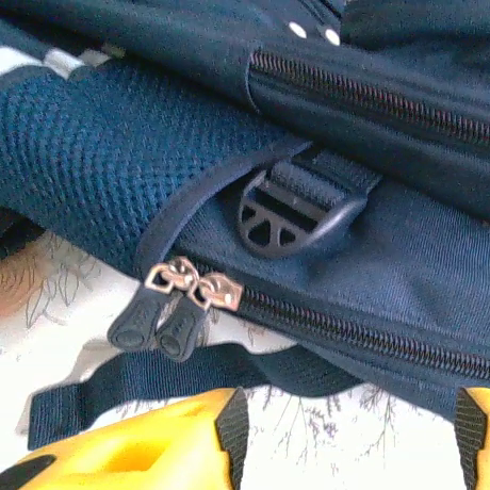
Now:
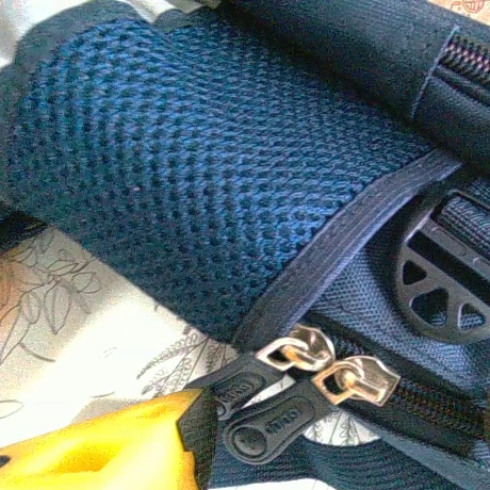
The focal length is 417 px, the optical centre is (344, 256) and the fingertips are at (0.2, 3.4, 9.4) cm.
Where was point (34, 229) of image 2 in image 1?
[37, 233]
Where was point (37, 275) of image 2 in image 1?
[53, 266]
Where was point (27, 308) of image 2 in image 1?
[47, 288]
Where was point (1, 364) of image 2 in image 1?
[30, 328]
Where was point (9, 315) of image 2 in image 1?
[34, 294]
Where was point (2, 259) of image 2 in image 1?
[27, 256]
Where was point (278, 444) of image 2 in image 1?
[185, 343]
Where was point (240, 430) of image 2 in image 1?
[162, 338]
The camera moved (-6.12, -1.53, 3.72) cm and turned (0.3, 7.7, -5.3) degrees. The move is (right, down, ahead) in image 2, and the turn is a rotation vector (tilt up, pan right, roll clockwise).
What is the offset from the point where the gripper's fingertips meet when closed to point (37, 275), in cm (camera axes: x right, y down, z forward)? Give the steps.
Same point in image 1: (53, 266)
Lens distortion: small
Corrected for the turn = (53, 266) rotated by (-0.3, -7.7, 5.3) degrees = (-39, 237)
Shift in x = -39 - 37 = -76 px
Pixels from centre = -39 - 344 = -383 px
Depth = (focal length × move right - pixels from centre × move ahead) / shift = (417 × (-6.12) - (-383) × 3.72) / (-76) = (-2552.04 - (-1424.76)) / (-76) = -1127.28 / (-76) = 14.8 cm
Right of the camera = (x - centre x) × depth / focal length = (37 - 344) × 14.8 / 417 = -10.9 cm
Down from the camera = (y - centre y) × depth / focal length = (275 - 256) × 14.8 / 417 = 0.7 cm
Offset = (right, down, depth) - fingertips = (-10.9, 0.7, 14.8) - (0.2, 3.4, 9.4) = (-11.1, -2.7, 5.4) cm
Would closing now pinch that exact spot? no
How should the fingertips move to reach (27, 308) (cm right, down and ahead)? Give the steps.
Same point in image 1: (47, 288)
Lens distortion: small
Corrected for the turn = (47, 288) rotated by (-0.3, -7.7, 5.3) degrees = (-49, 260)
Shift in x = -49 - 27 = -76 px
Pixels from centre = -49 - 344 = -393 px
Depth = (focal length × move right - pixels from centre × move ahead) / shift = (417 × (-6.12) - (-393) × 3.72) / (-76) = (-2552.04 - (-1461.96)) / (-76) = -1090.08 / (-76) = 14.3 cm
Right of the camera ≈ -11.1 cm
Down from the camera ≈ 1.8 cm
Offset = (right, down, depth) - fingertips = (-11.1, 1.8, 14.3) - (0.2, 3.4, 9.4) = (-11.3, -1.6, 4.9) cm
Would closing now pinch that exact spot? no
